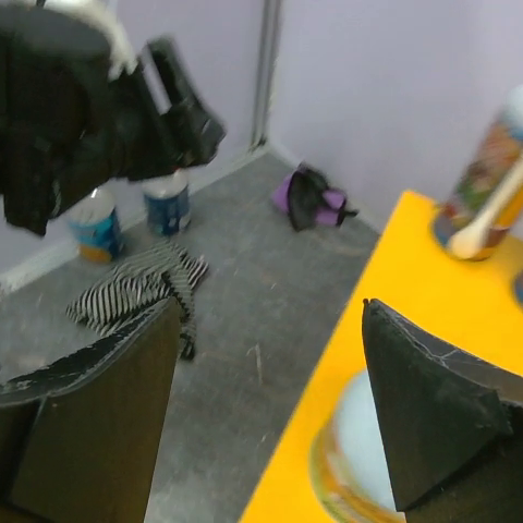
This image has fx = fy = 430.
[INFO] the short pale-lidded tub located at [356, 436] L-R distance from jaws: Right by 4 cm
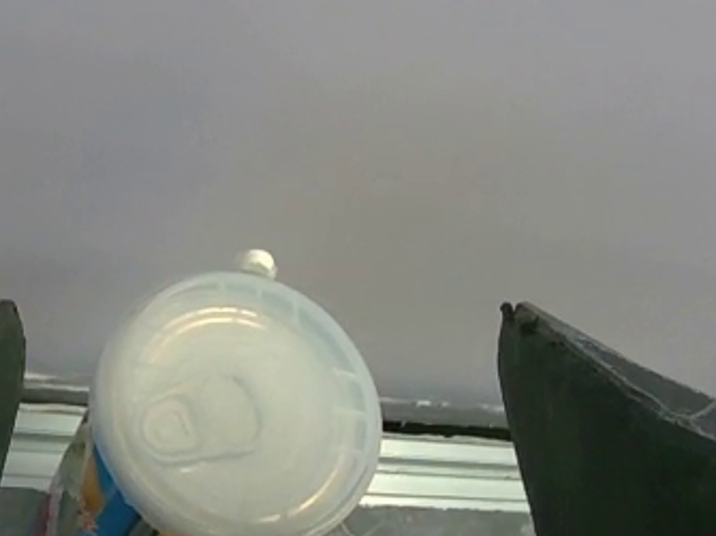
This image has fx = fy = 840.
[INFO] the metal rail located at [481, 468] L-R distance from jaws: Right by 11 cm
